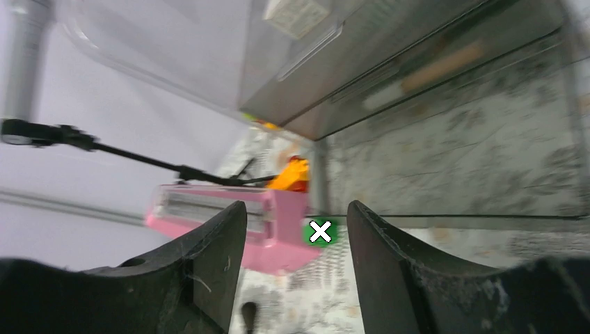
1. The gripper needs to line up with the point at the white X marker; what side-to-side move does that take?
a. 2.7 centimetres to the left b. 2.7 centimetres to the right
b. 2.7 centimetres to the right
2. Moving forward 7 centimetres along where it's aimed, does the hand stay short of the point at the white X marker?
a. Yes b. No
a. Yes
